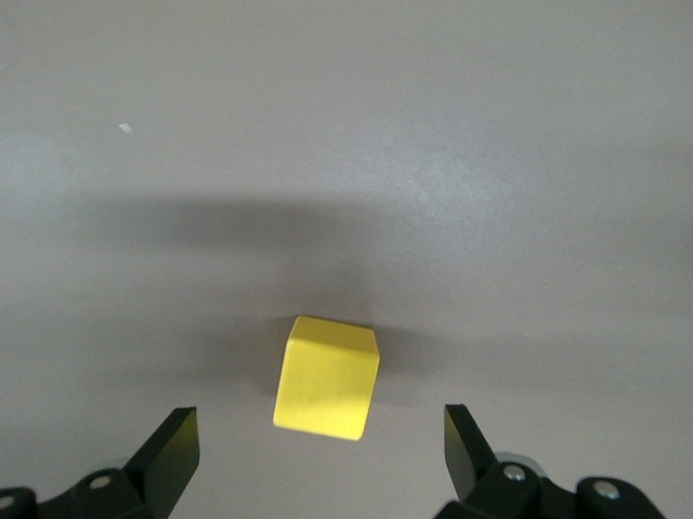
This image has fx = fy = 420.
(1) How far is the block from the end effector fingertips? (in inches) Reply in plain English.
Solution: Approximately 2.3 inches.
